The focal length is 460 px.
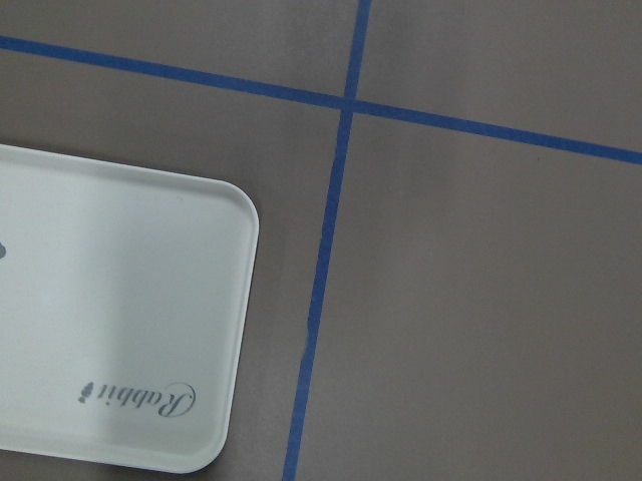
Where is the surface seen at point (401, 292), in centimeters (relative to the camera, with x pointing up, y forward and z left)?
(-4.4, 37.8, -6.6)

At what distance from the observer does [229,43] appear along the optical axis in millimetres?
373

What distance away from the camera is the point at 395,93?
380 mm

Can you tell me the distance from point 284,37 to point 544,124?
0.227m

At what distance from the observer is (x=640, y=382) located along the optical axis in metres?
0.388

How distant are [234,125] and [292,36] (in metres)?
0.087

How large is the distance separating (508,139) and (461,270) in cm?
11.6

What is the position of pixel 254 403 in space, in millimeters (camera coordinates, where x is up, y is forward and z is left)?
(-131, 368, 53)

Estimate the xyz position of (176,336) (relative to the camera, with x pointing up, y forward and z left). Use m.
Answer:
(-0.077, 0.364, 0.114)

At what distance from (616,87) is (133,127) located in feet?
1.319

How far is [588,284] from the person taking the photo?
387 millimetres

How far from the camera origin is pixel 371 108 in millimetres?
379

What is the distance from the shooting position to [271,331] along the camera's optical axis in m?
0.370

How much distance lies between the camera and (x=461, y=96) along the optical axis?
383 mm

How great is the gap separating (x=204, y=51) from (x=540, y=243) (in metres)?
0.317

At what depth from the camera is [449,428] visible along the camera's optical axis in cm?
37.8

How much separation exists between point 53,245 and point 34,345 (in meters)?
0.079

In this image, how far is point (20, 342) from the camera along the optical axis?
1.171ft
